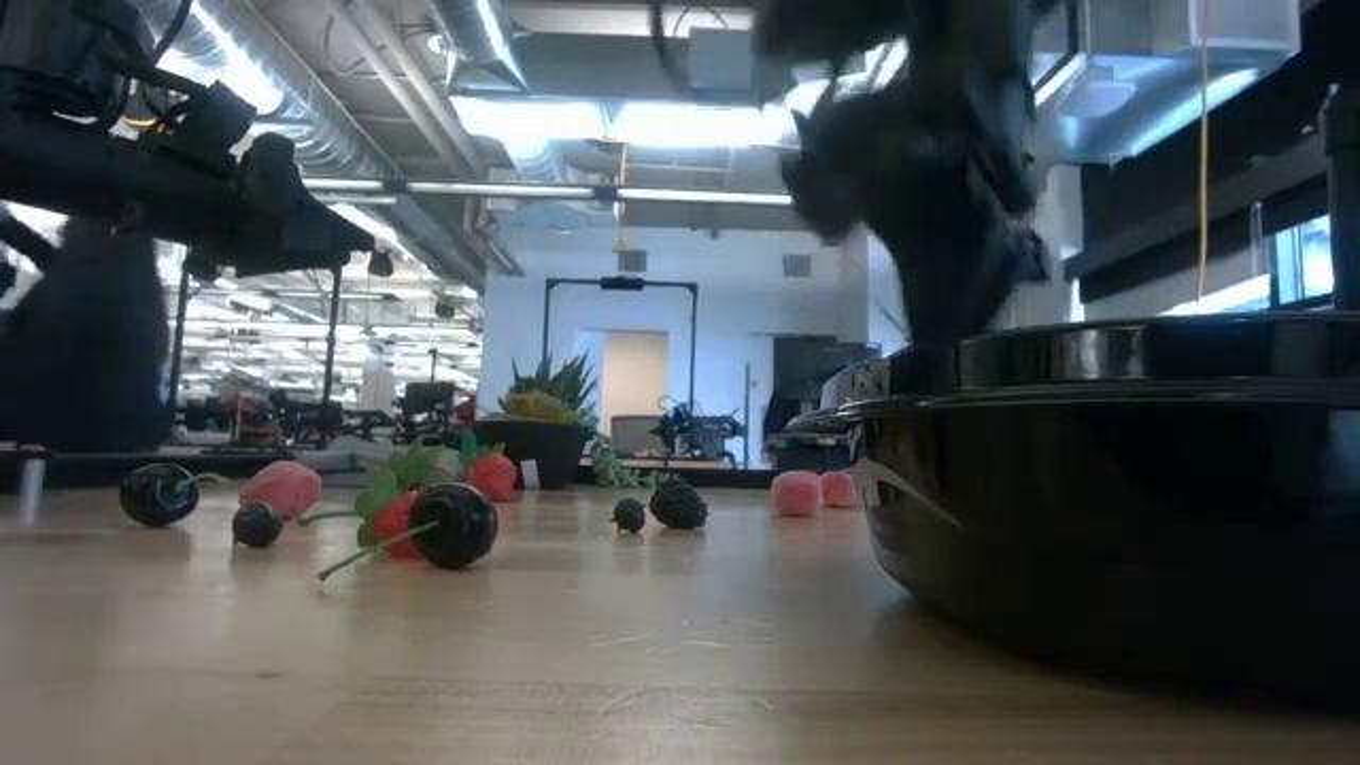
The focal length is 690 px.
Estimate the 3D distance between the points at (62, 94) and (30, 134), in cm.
3.4
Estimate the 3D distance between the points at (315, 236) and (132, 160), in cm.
10.6
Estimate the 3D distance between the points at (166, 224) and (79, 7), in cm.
12.6
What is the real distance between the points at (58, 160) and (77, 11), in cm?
8.9
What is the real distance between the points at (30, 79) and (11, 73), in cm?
1.3
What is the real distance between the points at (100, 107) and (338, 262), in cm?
16.8
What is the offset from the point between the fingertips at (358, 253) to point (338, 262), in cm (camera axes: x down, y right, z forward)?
0.5, -2.0, 1.0
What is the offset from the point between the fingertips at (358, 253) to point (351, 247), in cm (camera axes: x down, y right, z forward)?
0.2, 1.1, -3.4
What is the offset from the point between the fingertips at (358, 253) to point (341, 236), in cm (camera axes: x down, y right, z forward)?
-0.5, 0.7, -4.1
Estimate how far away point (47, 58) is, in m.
0.396
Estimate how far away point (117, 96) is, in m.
0.427
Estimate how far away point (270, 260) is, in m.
0.523
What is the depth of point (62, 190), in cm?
40.5
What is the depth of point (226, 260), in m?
0.516
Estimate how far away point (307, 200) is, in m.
0.478
